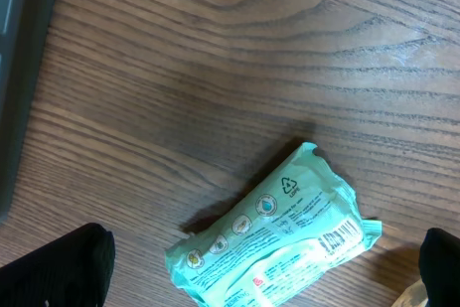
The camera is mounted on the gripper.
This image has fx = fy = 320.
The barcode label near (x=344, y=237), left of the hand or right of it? right
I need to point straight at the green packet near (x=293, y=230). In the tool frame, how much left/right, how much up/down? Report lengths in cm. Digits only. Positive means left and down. -1.9, 6.8
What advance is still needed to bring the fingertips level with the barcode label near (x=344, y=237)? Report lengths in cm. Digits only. 7.7
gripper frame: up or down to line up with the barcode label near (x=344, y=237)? down
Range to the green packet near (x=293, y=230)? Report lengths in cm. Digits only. 19.3
